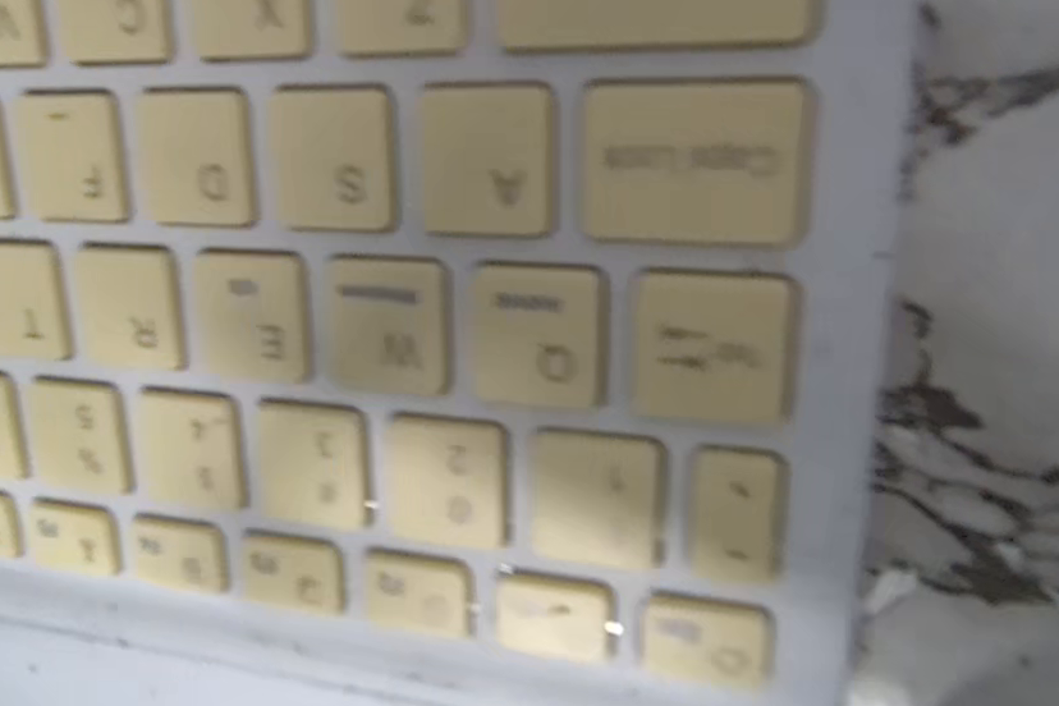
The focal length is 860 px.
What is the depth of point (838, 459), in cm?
8.8
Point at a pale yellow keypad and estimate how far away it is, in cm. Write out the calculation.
Location: (443, 457)
Opposite edges: (441, 543), (449, 418)
Size in pixels = √((449 - 441)² + (543 - 418)²) = 125 px
Actual size ≈ 1.5 cm
Depth = focal length · actual size / size in pixels = 860 · 1.5 / 125 = 10.3 cm
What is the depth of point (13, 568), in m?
0.13
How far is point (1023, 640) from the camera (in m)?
0.09
